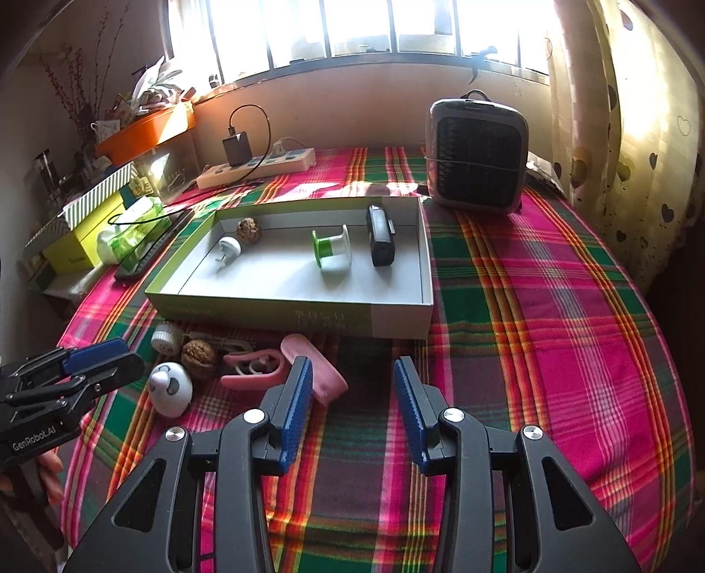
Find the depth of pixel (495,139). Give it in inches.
Depth: 8.5 in.

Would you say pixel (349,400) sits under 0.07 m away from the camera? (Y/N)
N

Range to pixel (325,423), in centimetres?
14.7 cm from the camera.

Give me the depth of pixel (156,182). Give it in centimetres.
I'd say 46.6 cm.

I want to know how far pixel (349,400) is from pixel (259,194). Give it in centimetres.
They're about 35.0 cm apart.

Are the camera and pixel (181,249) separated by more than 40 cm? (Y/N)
N

